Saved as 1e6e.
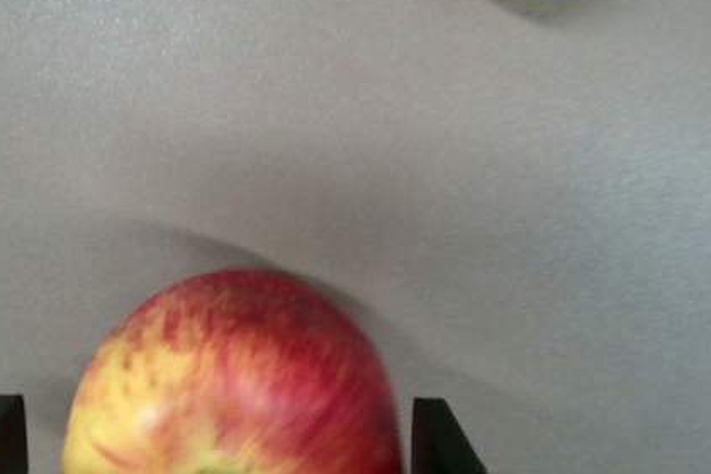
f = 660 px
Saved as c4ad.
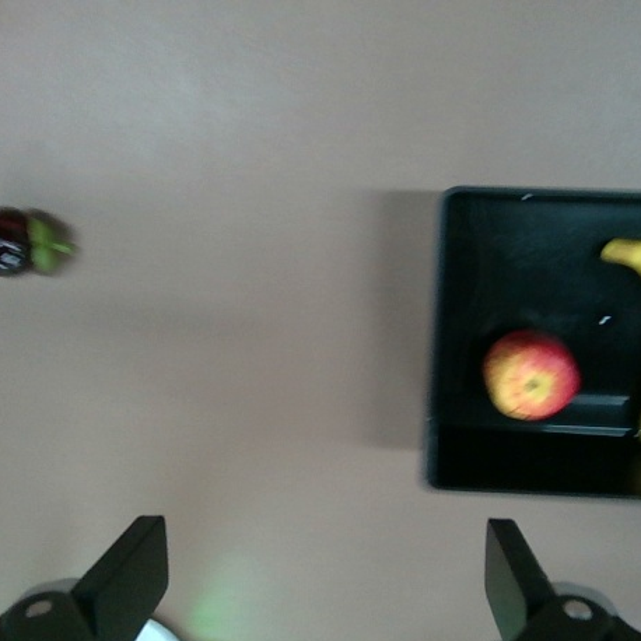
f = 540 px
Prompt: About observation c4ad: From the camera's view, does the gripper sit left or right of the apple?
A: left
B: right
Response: A: left

